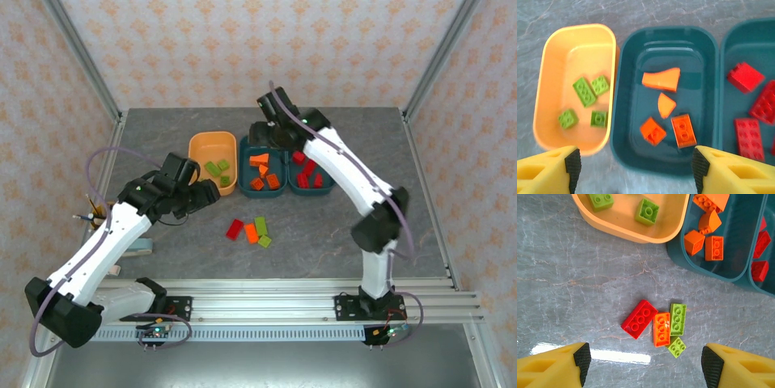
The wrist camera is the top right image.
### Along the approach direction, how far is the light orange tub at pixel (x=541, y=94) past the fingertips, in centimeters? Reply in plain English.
The forward offset of the light orange tub at pixel (x=541, y=94) from the gripper's fingertips along the gripper's pointing direction is 24.0 centimeters.

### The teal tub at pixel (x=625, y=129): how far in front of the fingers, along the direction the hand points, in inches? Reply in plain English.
Along the tool axis, the teal tub at pixel (x=625, y=129) sits beyond the tool tip by 7.7 inches.

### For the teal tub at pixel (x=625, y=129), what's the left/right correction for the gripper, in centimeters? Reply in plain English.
Lining my fingers up with the teal tub at pixel (x=625, y=129) takes a sideways move of 2.0 centimeters to the left.

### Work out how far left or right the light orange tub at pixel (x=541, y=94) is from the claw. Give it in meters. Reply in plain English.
The left-right offset of the light orange tub at pixel (x=541, y=94) with respect to the end effector is 0.192 meters to the left.

